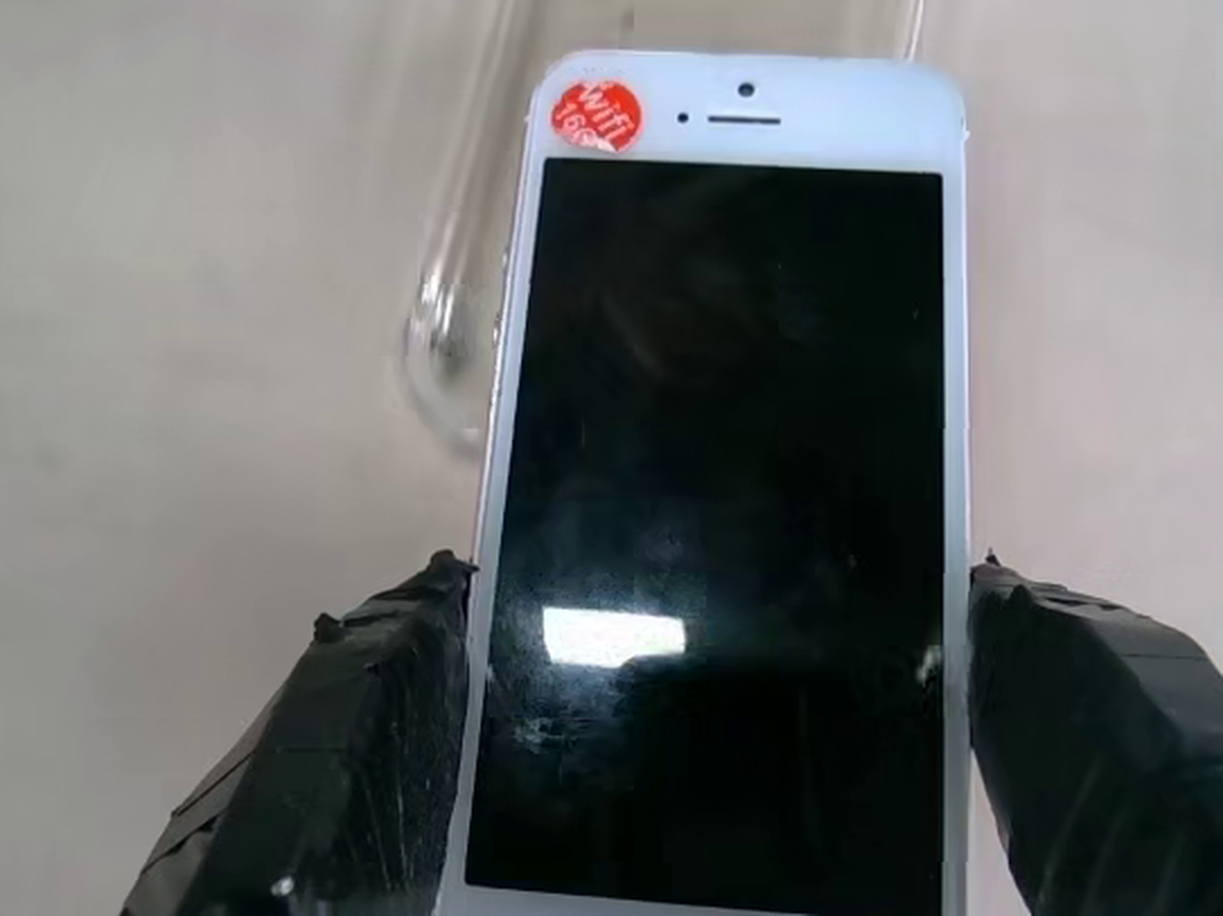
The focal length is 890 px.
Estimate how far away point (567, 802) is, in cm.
8.9
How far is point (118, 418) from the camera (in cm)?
11.5
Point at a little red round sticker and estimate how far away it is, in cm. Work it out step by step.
Pixel: (596, 111)
Endpoints: (551, 115), (641, 115)
Span in pixels = 641 - 551 = 90 px
Actual span ≈ 1.1 cm
Distance from the camera = focal length × actual span / span in pixels = 890 × 1.1 / 90 = 10.9 cm
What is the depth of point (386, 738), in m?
0.070
